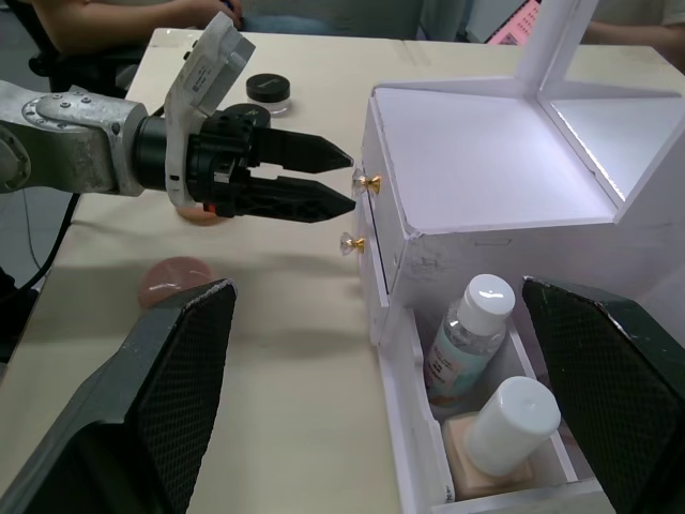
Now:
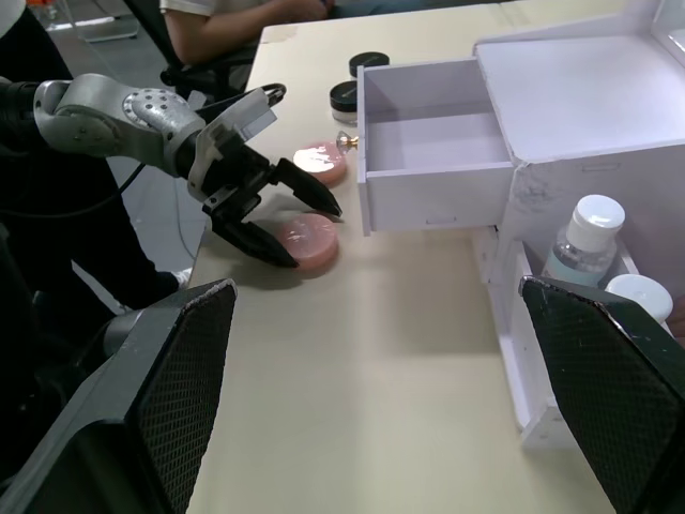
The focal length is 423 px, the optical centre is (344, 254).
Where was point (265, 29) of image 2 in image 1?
[156, 31]
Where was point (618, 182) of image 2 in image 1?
[508, 256]
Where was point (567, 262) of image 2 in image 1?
[457, 343]
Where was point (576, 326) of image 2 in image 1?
on the gripper
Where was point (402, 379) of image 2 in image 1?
[278, 466]
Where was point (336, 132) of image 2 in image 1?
hidden
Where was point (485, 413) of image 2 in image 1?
[368, 505]
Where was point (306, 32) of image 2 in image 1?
hidden
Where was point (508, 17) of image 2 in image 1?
[411, 56]
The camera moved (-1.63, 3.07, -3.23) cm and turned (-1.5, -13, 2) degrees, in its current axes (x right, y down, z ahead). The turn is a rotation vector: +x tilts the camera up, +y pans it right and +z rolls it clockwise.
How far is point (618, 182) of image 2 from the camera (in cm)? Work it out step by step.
Match in image 1: (508, 256)
Lens distortion: small
With the camera's turn undone = (508, 256) rotated by (1.5, 13, -2) degrees = (631, 236)
Shift in y = 236 − 182 = 54 px
Pixels from centre = 236 − 254 = -18 px
Depth = (focal length × move down − pixels from centre × move ahead) / shift = (423 × 3.07 − (-18) × (-3.23)) / 54 = (1298.61 − 58.14) / 54 = 1240.47 / 54 = 23.0 cm
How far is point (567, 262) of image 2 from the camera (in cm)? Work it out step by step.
Match in image 1: (457, 343)
Lens distortion: small
With the camera's turn undone = (457, 343) rotated by (1.5, 13, -2) degrees = (571, 333)
Shift in y = 333 − 262 = 71 px
Pixels from centre = 333 − 254 = 79 px
Depth = (focal length × move down − pixels from centre × move ahead) / shift = (423 × 3.07 − 79 × (-3.23)) / 71 = (1298.61 − (-255.17)) / 71 = 1553.78 / 71 = 21.9 cm
